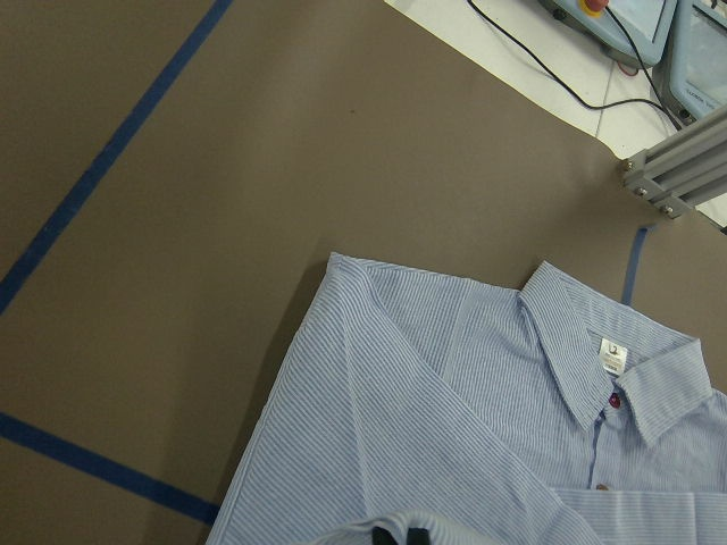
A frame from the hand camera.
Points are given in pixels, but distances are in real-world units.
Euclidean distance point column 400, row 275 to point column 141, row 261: 0.167 m
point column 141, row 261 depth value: 0.312 m
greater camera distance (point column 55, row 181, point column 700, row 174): Point column 700, row 174
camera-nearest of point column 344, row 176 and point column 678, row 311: Point column 344, row 176
